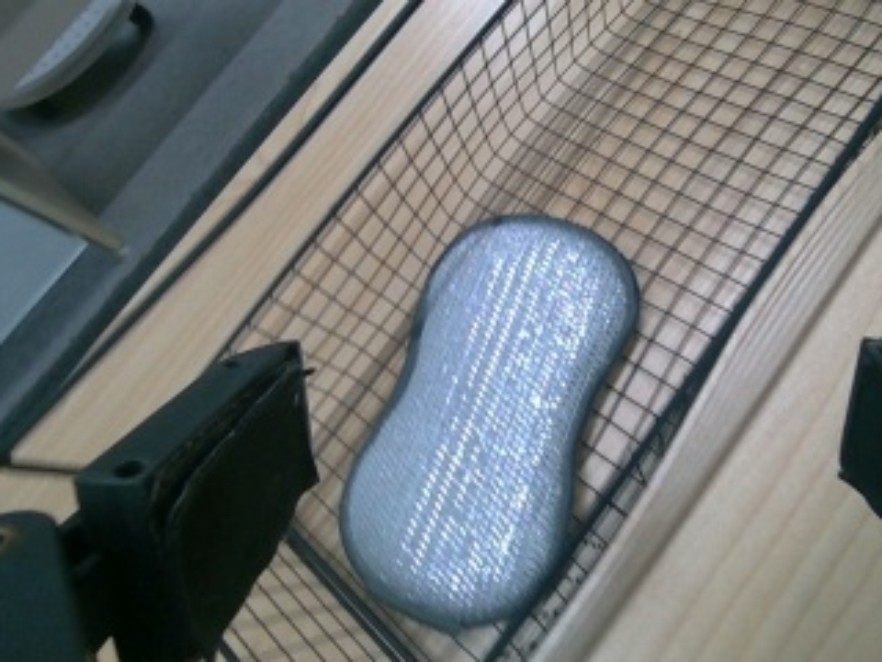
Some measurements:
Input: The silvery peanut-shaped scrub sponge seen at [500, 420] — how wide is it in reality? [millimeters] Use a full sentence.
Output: From the image, the width of the silvery peanut-shaped scrub sponge seen at [500, 420] is estimated at 82 millimeters.
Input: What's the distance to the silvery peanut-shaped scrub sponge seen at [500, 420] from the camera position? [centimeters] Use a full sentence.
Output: From where the picture was taken, the silvery peanut-shaped scrub sponge seen at [500, 420] is about 24 centimeters away.
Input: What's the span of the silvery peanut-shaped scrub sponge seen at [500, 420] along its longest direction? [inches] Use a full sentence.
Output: The span of the silvery peanut-shaped scrub sponge seen at [500, 420] along its longest direction is 7 inches.
